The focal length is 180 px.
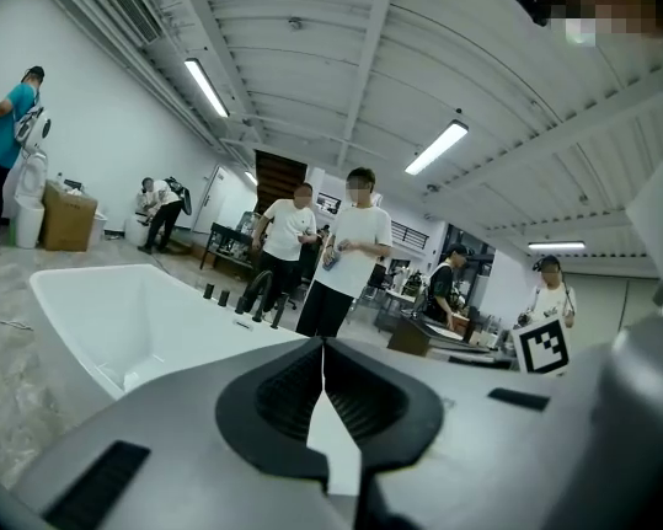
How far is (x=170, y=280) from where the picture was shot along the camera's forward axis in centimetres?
85.3

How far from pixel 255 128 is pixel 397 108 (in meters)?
2.471

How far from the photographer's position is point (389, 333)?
138.92 inches

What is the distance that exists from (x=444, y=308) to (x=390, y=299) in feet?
6.049

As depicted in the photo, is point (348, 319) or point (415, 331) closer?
point (415, 331)

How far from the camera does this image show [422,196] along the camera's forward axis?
362.2 centimetres

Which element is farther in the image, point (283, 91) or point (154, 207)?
point (154, 207)

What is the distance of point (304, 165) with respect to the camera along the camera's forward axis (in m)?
3.868

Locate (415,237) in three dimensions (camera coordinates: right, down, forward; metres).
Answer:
(3.121, -0.969, 6.590)

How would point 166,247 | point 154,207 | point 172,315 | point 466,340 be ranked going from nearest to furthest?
point 172,315 → point 466,340 → point 154,207 → point 166,247

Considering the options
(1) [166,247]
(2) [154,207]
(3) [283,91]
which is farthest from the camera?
(1) [166,247]

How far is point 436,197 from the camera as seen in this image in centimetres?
351.9

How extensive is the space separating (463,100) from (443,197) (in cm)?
239.5

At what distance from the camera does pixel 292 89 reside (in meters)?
1.808

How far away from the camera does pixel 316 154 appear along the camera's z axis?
3.263m

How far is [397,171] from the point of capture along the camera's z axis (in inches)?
124.26

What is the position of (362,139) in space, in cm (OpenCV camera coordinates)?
(51.6, -199.0, 257.0)

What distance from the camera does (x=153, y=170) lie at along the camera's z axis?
237.9cm

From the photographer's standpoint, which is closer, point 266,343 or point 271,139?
point 266,343

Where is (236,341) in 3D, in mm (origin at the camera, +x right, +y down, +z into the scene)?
(-491, 411, 884)

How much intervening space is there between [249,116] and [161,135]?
6.086ft

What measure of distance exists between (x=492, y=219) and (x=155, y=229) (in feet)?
21.491

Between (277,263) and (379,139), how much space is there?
236.5 centimetres
